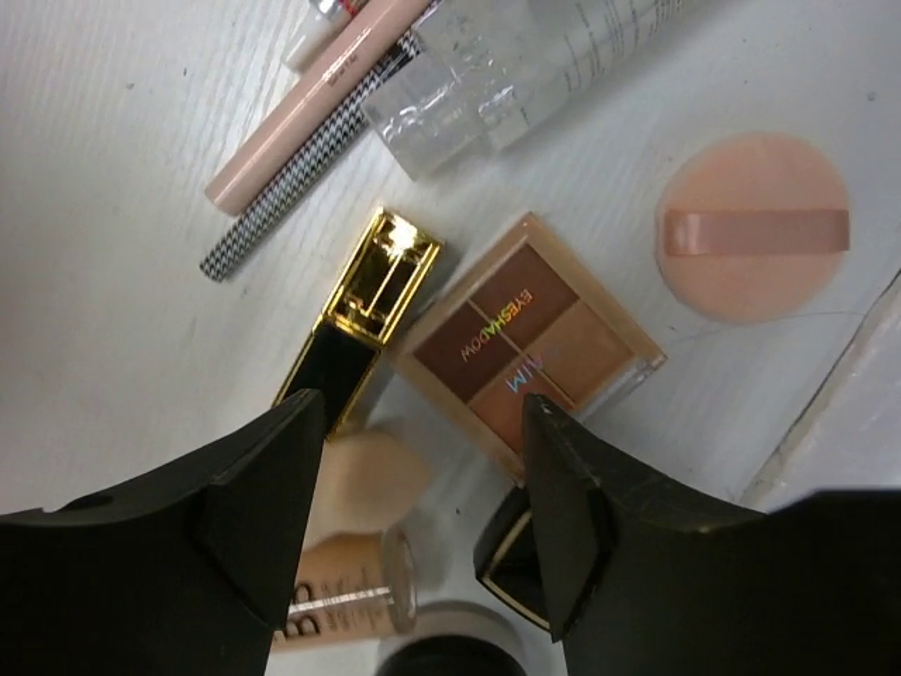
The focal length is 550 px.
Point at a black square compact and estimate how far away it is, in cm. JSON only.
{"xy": [508, 556], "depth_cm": 19.1}
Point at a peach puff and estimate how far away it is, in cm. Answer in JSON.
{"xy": [753, 226], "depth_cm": 16.9}
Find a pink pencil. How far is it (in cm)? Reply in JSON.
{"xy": [316, 106], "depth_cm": 17.2}
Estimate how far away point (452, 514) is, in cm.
20.7
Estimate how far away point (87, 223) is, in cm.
18.5
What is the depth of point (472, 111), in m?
0.149
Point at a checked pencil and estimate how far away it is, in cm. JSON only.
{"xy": [304, 161], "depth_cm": 17.7}
